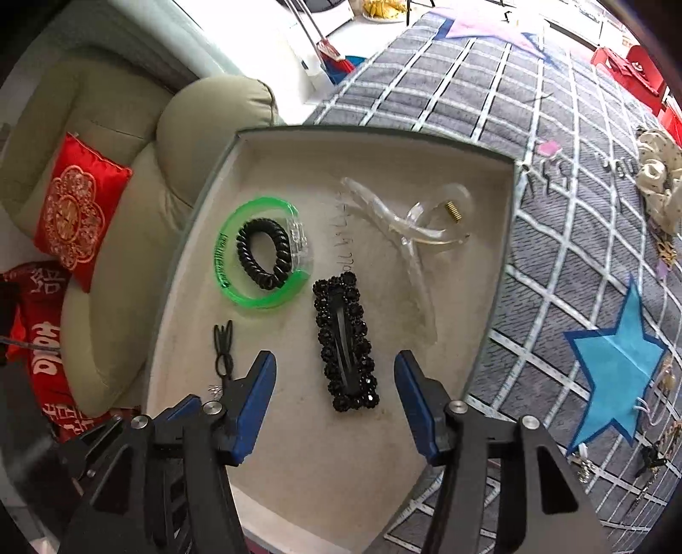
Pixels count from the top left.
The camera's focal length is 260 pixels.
Would you mind estimating how wide the black beaded hair clip at (x=342, y=335) is, in centimeters? No need to be exact. Just the number. Answer: 3
Longest side of the black beaded hair clip at (x=342, y=335) — how long, in centimeters? No need to be exact. Just the number. Answer: 8
